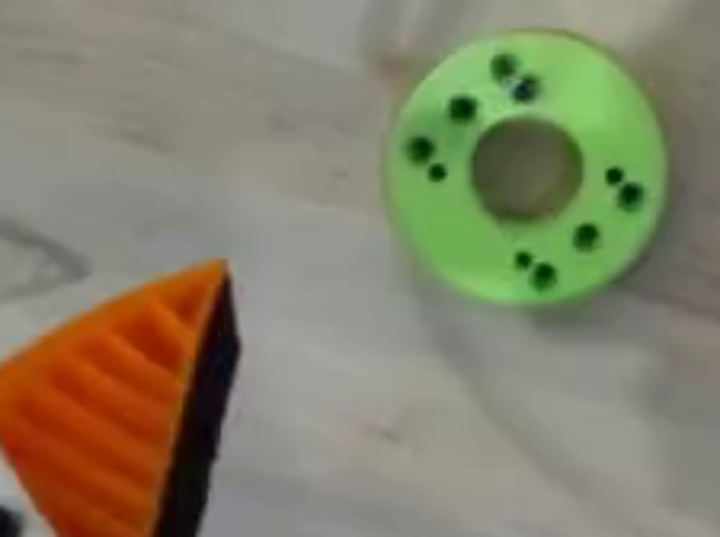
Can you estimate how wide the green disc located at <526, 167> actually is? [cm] 8.9 cm.
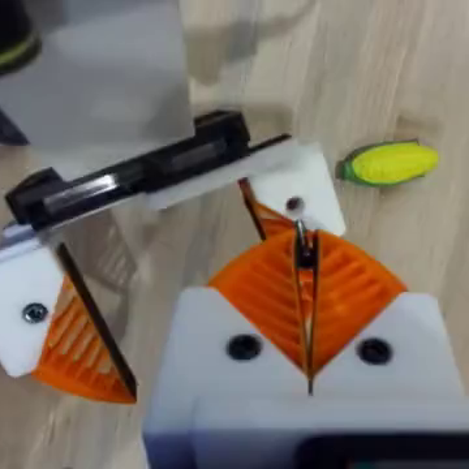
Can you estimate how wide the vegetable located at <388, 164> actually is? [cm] 3.9 cm.
